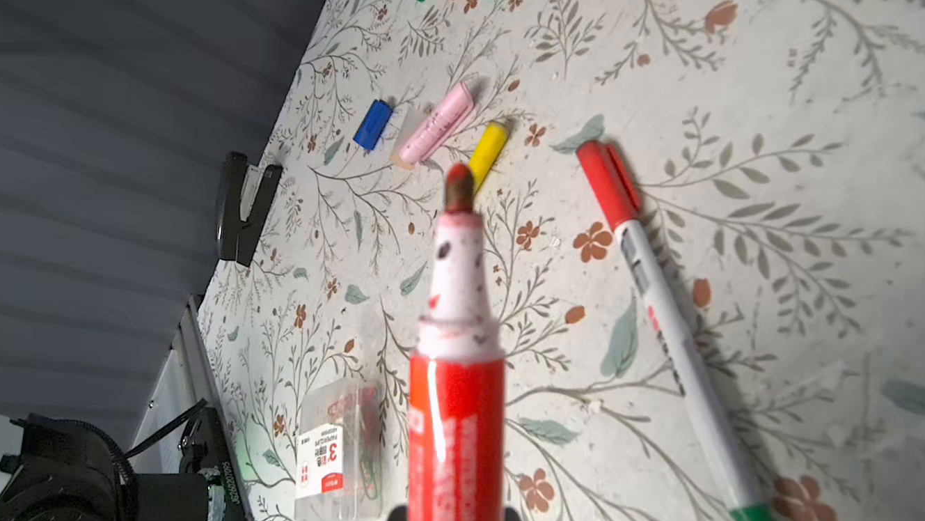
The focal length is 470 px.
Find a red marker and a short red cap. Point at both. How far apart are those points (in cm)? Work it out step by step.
Red marker: at (456, 401), depth ≈ 6.2 cm
Short red cap: at (600, 157), depth ≈ 19.0 cm
Offset in the image plane ≈ 8.3 cm
Depth offset = 19.0 - 6.2 = 12.8 cm
Distance = √(offset in the image plane² + depth offset²) = √(8.3² + 12.8²) = 15.3 cm
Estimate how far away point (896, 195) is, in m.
0.129
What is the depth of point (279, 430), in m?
0.349
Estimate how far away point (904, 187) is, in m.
0.128
